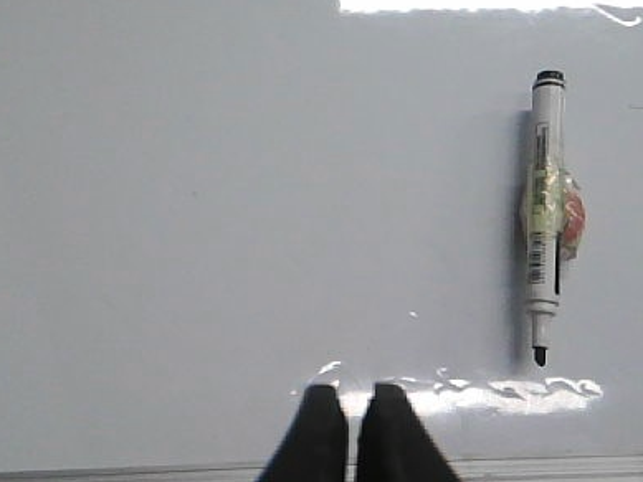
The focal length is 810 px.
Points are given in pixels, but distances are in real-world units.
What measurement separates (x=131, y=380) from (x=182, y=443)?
0.04m

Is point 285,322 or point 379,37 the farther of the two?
point 379,37

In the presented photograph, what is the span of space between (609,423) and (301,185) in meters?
0.17

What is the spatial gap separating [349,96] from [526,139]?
8.9 cm

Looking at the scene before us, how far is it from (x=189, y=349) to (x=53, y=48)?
0.16 m

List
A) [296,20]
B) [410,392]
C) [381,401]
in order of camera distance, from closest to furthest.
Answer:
[381,401] < [410,392] < [296,20]

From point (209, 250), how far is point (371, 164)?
0.09 metres

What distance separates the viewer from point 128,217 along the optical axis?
1.227ft

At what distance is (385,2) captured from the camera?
412 mm

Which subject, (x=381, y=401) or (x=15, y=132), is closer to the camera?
(x=381, y=401)

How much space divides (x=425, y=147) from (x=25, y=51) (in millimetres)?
198

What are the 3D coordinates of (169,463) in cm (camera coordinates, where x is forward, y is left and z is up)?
(34.5, 6.3, -9.2)

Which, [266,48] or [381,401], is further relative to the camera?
[266,48]

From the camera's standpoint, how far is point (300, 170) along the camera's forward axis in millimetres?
383

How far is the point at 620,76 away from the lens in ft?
1.32

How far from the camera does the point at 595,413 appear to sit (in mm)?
356

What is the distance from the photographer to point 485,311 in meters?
0.37

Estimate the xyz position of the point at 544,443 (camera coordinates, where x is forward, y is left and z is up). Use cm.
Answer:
(35.2, -9.6, -8.7)

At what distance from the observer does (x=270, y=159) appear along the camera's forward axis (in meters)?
0.38

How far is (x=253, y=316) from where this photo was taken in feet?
1.19

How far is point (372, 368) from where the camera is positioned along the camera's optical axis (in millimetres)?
358

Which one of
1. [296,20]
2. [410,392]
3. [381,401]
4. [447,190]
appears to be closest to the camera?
[381,401]

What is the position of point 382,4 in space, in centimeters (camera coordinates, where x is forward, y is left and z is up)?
(41.2, -3.1, 12.1)
